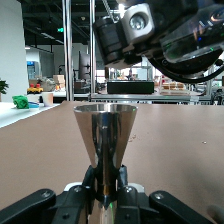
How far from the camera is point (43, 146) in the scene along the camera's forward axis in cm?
47.9

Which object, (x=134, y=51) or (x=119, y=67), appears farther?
(x=119, y=67)

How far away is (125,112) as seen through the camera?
4.53 inches

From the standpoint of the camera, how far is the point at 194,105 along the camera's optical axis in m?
1.129

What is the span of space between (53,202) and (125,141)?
0.192 feet

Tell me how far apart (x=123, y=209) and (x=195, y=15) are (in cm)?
15.5

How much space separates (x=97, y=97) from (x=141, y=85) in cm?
46.6

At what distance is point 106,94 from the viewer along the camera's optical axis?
1788mm

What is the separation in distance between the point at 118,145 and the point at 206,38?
117 millimetres

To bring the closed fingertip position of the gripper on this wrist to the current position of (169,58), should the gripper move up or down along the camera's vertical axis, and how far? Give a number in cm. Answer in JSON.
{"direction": "up", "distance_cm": 11.6}

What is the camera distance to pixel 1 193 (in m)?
0.291

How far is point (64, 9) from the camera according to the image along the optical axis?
1136mm

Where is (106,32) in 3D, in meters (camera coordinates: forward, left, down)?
(0.178, 0.005, -0.079)

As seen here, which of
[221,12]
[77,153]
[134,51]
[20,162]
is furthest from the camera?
[77,153]

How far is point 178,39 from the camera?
0.156m

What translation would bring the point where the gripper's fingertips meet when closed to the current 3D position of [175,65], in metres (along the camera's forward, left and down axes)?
(0.043, -0.078, -0.118)

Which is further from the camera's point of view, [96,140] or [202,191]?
[202,191]

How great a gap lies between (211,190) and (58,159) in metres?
0.308

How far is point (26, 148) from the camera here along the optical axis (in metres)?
0.466

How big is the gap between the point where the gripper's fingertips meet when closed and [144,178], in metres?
0.185

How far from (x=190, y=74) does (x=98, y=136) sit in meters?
0.154

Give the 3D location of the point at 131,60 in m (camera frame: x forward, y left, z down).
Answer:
(0.199, -0.021, -0.057)

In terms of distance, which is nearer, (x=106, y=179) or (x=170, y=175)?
(x=106, y=179)

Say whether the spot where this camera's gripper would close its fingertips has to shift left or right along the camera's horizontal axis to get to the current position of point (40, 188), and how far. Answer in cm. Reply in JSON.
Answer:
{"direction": "left", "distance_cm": 11.5}

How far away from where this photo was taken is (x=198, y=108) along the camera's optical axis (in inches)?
41.52

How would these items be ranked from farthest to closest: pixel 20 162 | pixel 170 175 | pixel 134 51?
pixel 20 162
pixel 170 175
pixel 134 51

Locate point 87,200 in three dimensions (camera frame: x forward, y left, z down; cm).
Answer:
(12.1, 1.6, 6.0)
